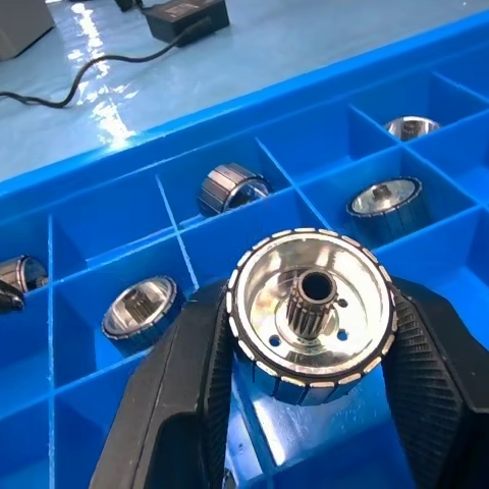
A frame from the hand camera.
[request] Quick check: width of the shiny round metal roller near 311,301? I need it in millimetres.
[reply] About 34 millimetres
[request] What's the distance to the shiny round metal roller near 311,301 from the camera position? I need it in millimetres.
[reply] About 77 millimetres
